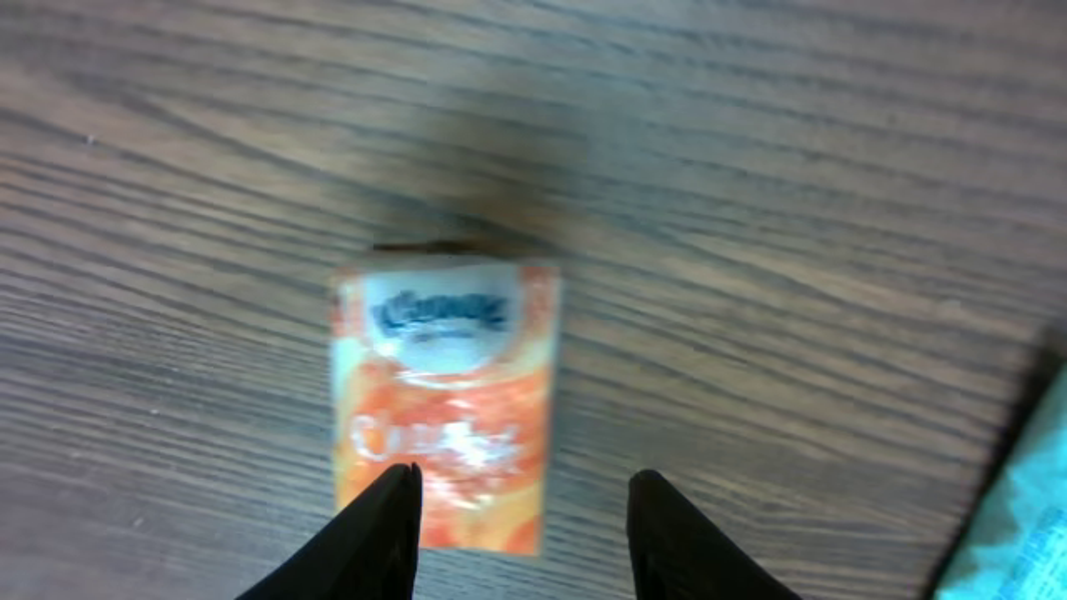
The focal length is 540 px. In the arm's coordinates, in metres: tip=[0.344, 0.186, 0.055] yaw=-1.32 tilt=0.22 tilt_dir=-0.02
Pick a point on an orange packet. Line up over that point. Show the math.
Orange packet: pixel (445, 317)
Spot straight below the gripper: (520, 415)
Offset right in the image ~ -0.017 m
Offset up in the image ~ 0.024 m
Image right, in the arm's axes = (cos(yaw), sin(yaw)) = (cos(-1.32), sin(-1.32)) = (0.248, -0.969)
Image up, in the arm's axes = (-sin(yaw), cos(yaw)) = (0.969, 0.248)
Move = offset right * image right + offset up * image up = -0.017 * (0.248, -0.969) + 0.024 * (0.969, 0.248) = (0.019, 0.022) m
Target = tip + move = (0.344, 0.186) + (0.019, 0.022) = (0.363, 0.208) m
Distance to move = sqrt(0.019**2 + 0.022**2) = 0.029 m
Lined up before the move (within 0.02 m)? 0.029 >= 0.02, so no
